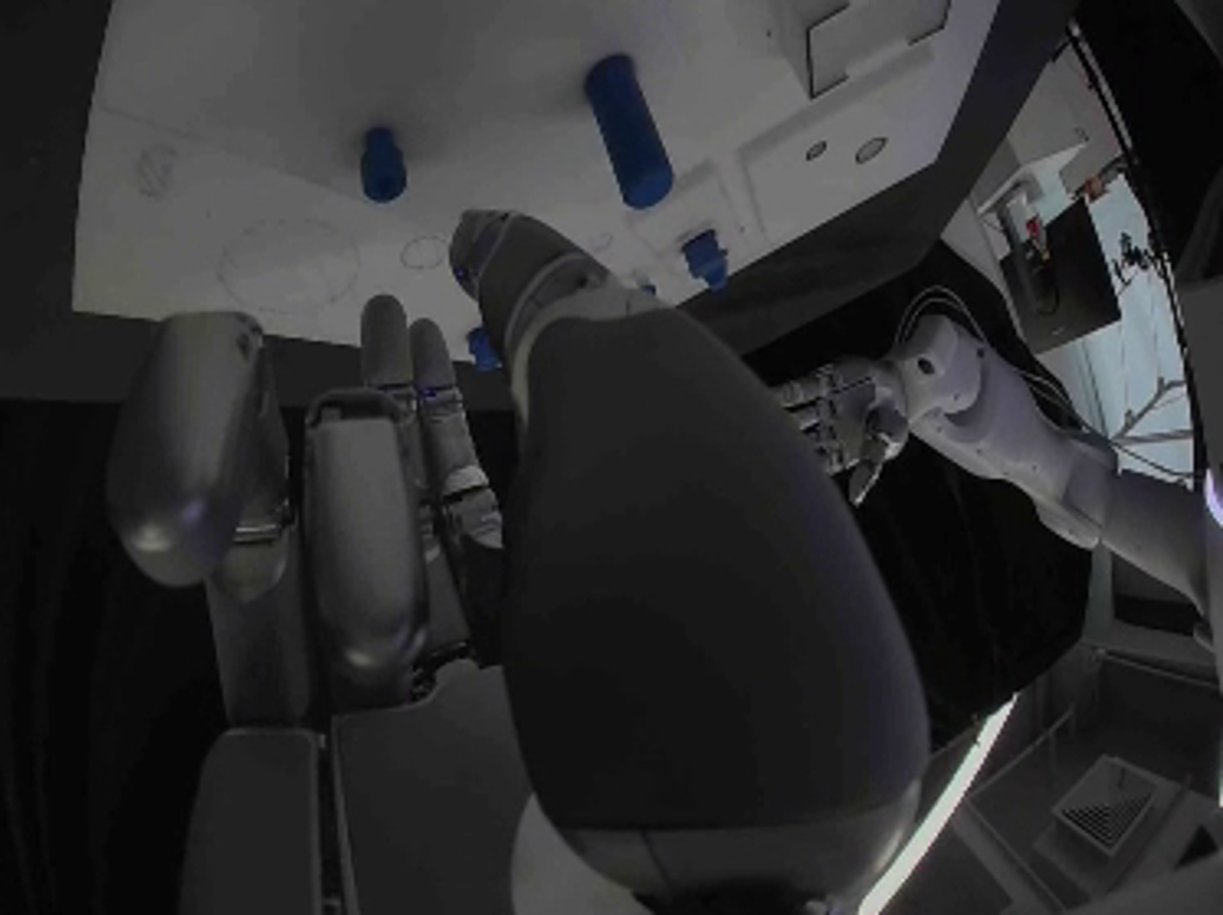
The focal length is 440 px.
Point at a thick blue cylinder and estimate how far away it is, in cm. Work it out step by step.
Pixel: (614, 90)
Endpoints: (603, 59), (655, 204)
Span in the image = sqrt((655 - 603)^2 + (204 - 59)^2) = 154 px
Actual span: about 4.0 cm
Depth = focal length * actual span / span in the image = 440 * 4.0 / 154 = 11.4 cm
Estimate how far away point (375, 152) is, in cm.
11.1
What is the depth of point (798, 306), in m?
0.548
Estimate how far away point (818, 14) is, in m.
0.108
